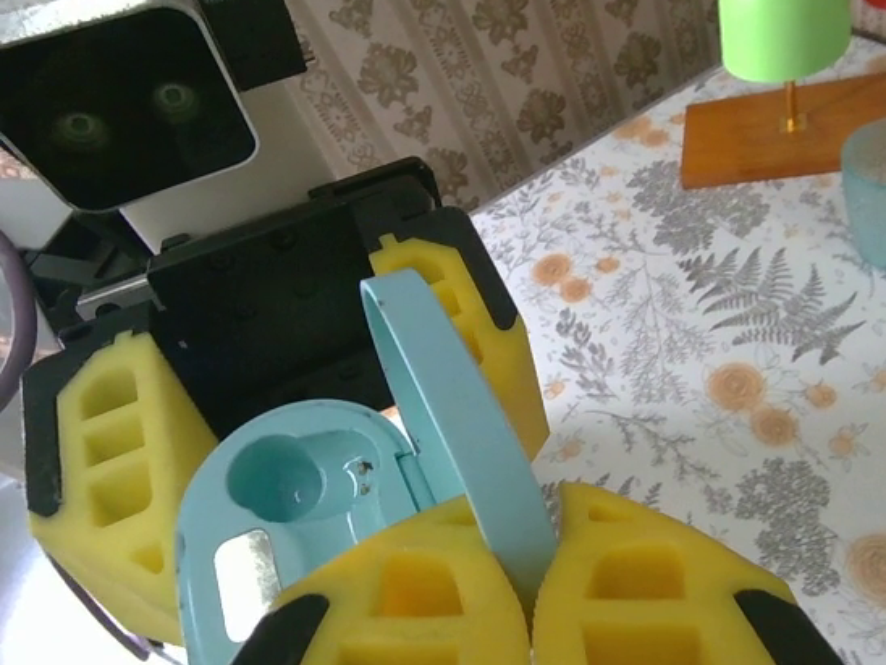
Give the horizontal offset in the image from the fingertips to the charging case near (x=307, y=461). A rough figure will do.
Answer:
About 4 centimetres to the left.
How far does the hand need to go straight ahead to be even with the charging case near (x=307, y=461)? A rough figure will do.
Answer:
2 centimetres or so.
